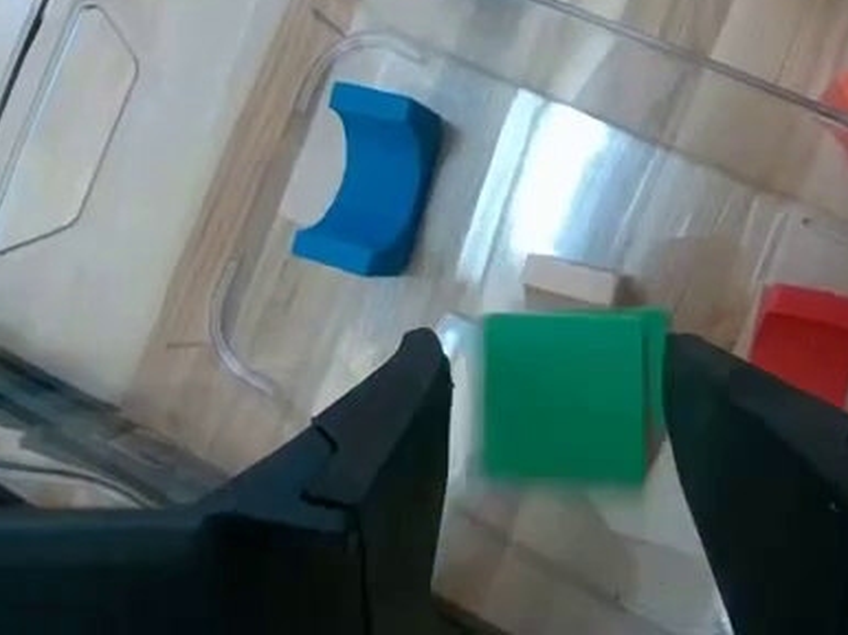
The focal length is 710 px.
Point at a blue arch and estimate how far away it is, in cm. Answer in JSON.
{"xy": [367, 174], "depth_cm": 24.8}
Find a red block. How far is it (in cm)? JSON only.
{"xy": [816, 339], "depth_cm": 20.3}
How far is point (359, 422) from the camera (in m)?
0.074
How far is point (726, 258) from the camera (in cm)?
23.7
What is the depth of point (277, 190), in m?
0.282
